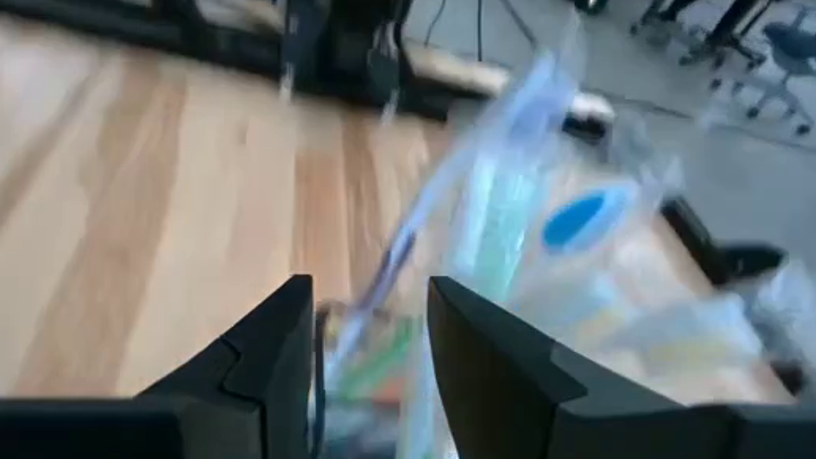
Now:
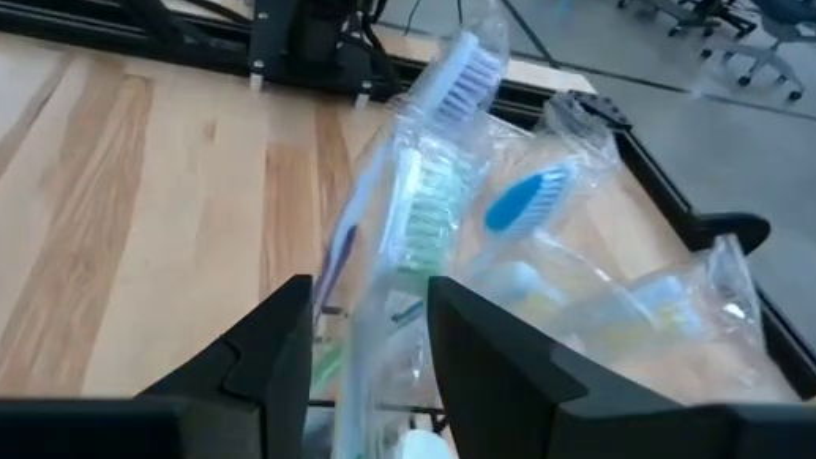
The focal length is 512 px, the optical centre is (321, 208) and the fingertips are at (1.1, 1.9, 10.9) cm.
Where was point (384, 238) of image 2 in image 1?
[455, 251]
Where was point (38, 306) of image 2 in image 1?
[77, 297]
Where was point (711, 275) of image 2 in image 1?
[775, 297]
